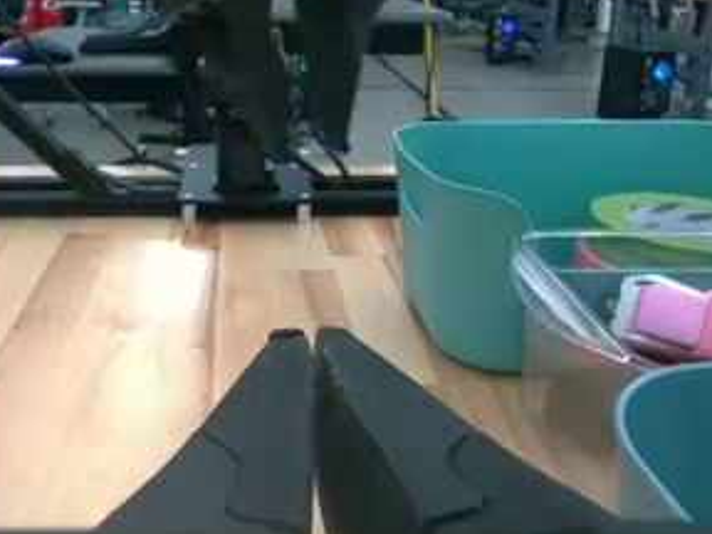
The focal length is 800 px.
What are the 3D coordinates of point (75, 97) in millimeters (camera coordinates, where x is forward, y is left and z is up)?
(1172, 430, 259)

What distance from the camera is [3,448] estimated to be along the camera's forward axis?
0.405m

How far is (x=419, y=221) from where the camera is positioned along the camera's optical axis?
1.685ft

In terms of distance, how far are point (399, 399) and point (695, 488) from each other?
9.70 inches

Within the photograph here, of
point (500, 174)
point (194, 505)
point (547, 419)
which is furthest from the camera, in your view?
point (500, 174)

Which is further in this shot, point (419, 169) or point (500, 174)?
point (500, 174)

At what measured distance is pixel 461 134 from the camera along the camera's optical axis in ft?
2.017

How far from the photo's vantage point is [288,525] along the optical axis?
0.196 ft

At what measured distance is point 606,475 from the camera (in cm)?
42.9

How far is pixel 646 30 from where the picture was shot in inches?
177.19

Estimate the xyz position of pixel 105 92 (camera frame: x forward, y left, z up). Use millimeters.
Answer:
(1241, 405, 281)

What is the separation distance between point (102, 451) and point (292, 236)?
0.345 meters

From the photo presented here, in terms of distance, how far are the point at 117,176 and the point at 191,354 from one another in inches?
13.30

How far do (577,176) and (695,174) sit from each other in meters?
0.087

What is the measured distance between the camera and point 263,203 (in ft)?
2.472

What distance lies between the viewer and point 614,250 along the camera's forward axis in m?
0.522

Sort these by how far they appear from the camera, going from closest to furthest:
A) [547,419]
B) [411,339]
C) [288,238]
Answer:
[547,419]
[411,339]
[288,238]

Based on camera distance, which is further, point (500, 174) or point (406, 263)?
point (500, 174)

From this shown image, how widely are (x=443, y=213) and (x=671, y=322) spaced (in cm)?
13.0

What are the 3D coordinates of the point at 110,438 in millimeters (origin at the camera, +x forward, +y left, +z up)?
(423, 133, -93)

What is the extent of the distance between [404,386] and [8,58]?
1324 mm

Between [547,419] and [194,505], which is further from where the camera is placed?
[547,419]

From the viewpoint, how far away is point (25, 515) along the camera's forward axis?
0.362 m
